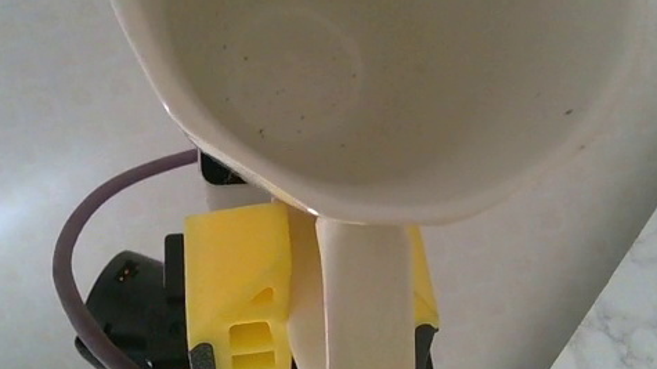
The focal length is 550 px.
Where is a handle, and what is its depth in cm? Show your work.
Pixel: (367, 259)
Opposite edges: (325, 317), (412, 321)
Apparent size = √((412 − 325)² + (321 − 317)²) = 87 px
Real size ≈ 1.5 cm
Distance from the camera = focal length × real size ÷ apparent size = 550 × 1.5 ÷ 87 = 9.5 cm
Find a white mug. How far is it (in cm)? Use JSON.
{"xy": [392, 35], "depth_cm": 14.1}
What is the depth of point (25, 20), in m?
0.651
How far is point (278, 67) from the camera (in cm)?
15.8
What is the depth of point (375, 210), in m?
0.076
